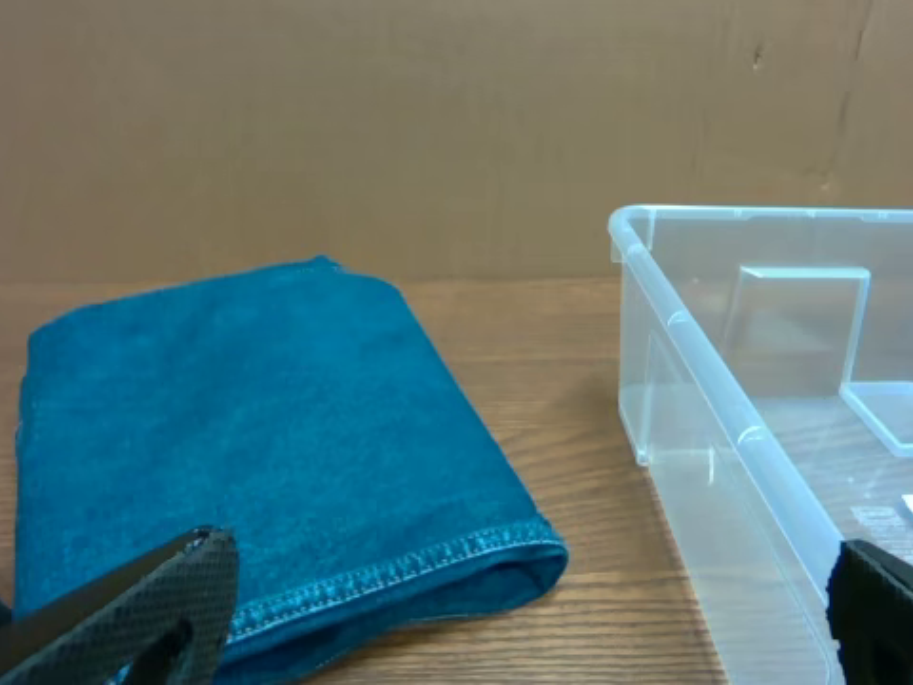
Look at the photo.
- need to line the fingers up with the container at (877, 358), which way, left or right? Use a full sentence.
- In the photo, the container is found to the right of the gripper.
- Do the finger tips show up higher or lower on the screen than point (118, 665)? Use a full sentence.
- The finger tips are higher in the photo.
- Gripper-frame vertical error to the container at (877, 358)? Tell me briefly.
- Go 13.6 cm down.
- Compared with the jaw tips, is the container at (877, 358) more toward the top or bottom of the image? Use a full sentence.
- The container at (877, 358) is closer to the top edge than the jaw tips.
